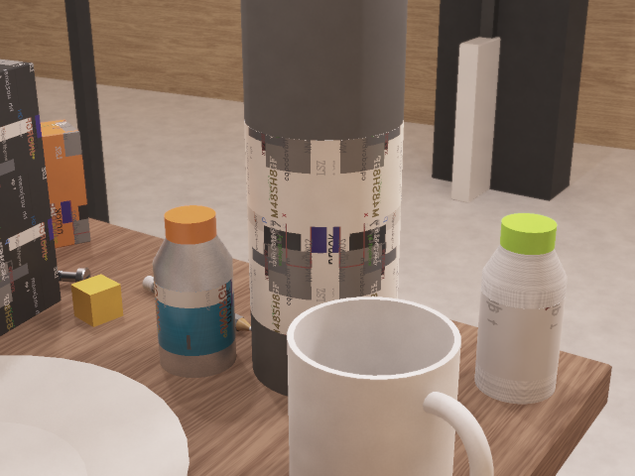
The range from the camera to the bottle at [521, 312] is 50.9 cm.
The range from the camera to the point at [435, 394] is 40.1 cm.
The range from the camera to the block at [97, 299] is 61.5 cm.
The range from the camera to the point at [118, 302] is 62.8 cm.
The range from the camera to the point at [395, 369] is 47.6 cm.
